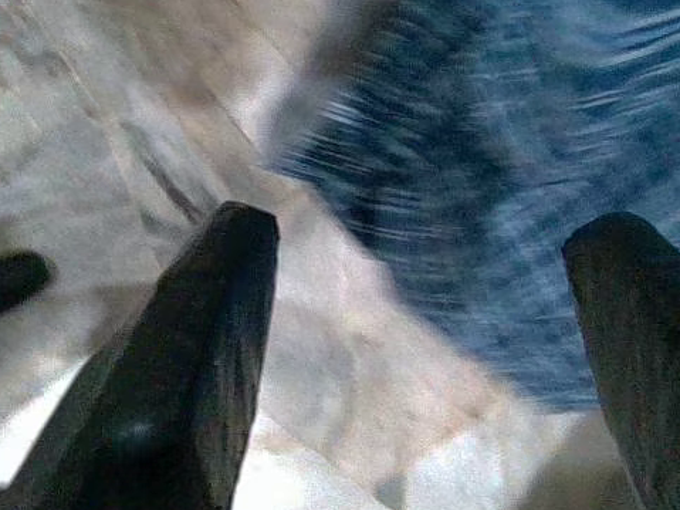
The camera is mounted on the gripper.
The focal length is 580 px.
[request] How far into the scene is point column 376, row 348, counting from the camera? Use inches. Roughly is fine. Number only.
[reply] 33
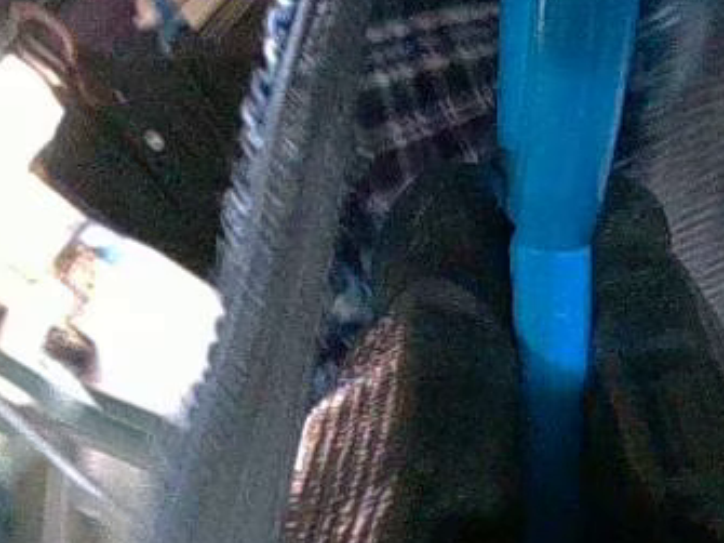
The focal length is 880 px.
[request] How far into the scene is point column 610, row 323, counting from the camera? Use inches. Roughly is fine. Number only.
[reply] 3
